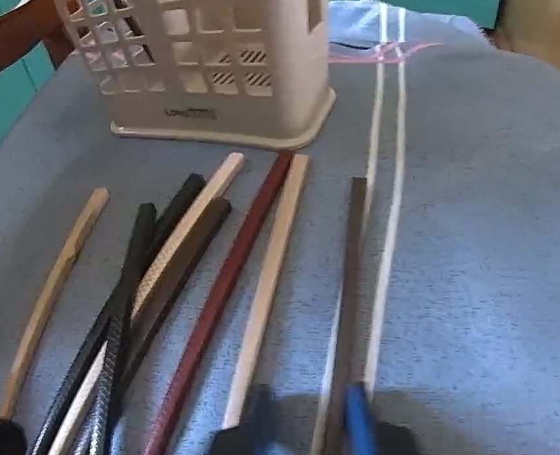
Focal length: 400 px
The photo places the long dark brown chopstick near 351,276 at a depth of 146 mm.
Of the surface at 364,12 and the surface at 165,440, the one in front from the camera's view is the surface at 165,440.
The 3D distance between the surface at 481,423 and the long dark brown chopstick near 351,276 comes to 70 mm.
In the real scene, the surface at 4,172 and the surface at 429,55 are separated by 263 mm, point to point.
The surface at 364,12 and the surface at 538,289 are 225 mm apart.
